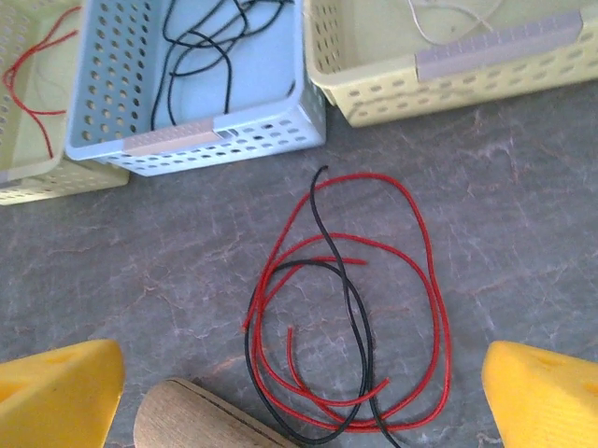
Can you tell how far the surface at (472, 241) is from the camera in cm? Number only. 25.1
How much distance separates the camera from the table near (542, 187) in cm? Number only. 24.4
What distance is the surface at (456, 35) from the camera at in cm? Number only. 28.5
